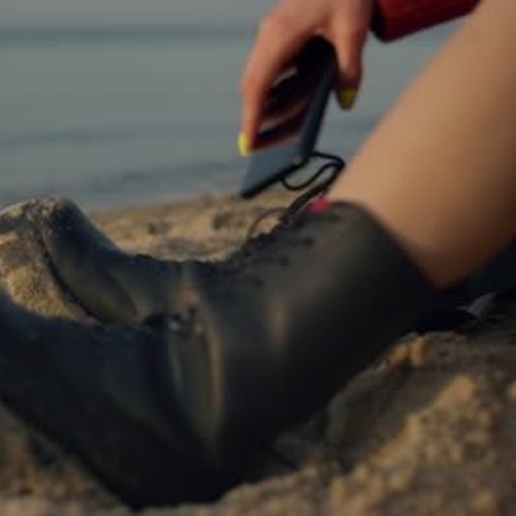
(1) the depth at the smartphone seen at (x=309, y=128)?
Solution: approx. 88.4 cm
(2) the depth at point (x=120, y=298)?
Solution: approx. 106.4 cm
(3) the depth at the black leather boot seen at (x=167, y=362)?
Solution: approx. 82.6 cm
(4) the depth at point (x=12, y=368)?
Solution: approx. 82.4 cm
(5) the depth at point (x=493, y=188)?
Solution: approx. 80.3 cm
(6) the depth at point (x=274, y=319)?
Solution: approx. 80.8 cm
